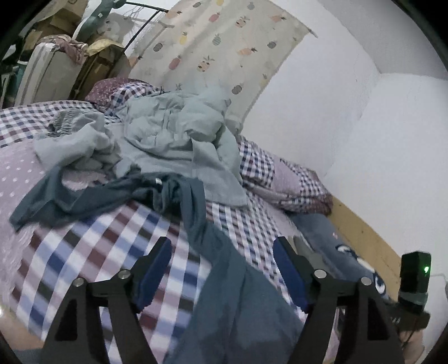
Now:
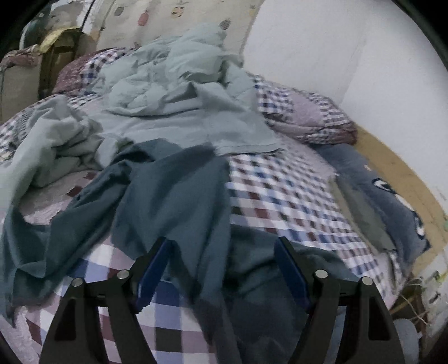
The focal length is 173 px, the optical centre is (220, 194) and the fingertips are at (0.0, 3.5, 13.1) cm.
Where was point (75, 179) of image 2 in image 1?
[97, 176]
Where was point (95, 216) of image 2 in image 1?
[111, 199]
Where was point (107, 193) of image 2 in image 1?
[120, 190]
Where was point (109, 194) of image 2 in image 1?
[122, 192]
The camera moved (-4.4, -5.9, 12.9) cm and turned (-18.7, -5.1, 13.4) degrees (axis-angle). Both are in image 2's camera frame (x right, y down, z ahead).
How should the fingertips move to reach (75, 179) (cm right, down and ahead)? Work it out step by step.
Match in image 1: (97, 176)
Lens distortion: too large to triangulate
Estimated depth: about 18.9 cm
Right of the camera: about -21.7 cm
Down from the camera: about -2.2 cm
Offset = (right, down, depth) - fingertips = (-21.7, -2.2, 18.9) - (0.0, 3.5, 13.1) = (-21.7, -5.7, 5.8) cm
Between the fingers? no
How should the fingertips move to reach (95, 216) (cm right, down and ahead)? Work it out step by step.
Match in image 1: (111, 199)
Lens distortion: too large to triangulate
Estimated depth: about 14.6 cm
Right of the camera: about -13.3 cm
Down from the camera: about 2.4 cm
Offset = (right, down, depth) - fingertips = (-13.3, 2.4, 14.6) - (0.0, 3.5, 13.1) = (-13.3, -1.1, 1.5) cm
Between the fingers? no
